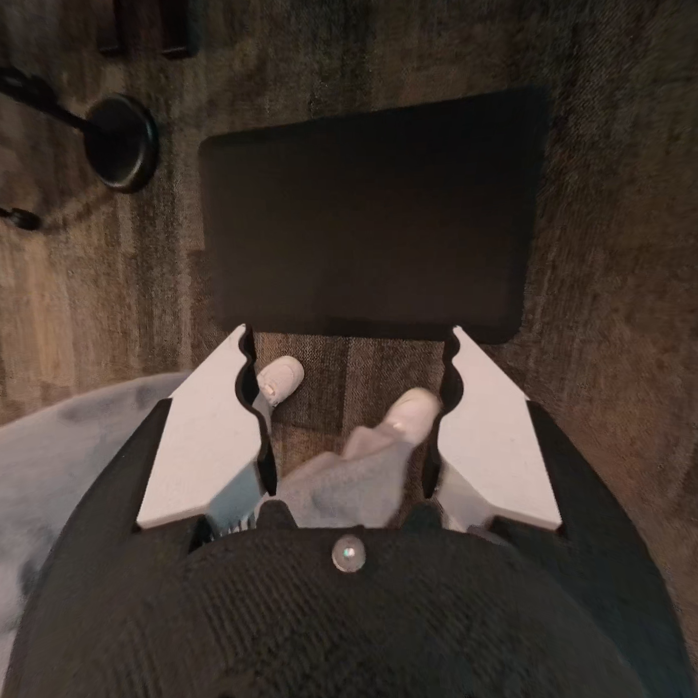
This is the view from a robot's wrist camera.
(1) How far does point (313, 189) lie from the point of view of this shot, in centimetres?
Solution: 72.3 cm
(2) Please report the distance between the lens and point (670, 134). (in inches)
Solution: 21.3 in
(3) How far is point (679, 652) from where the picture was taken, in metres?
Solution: 0.043 m
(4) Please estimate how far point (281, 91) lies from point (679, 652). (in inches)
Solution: 37.9 in
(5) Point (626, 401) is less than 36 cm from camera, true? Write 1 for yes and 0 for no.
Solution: 0
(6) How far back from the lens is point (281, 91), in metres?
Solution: 0.706 m
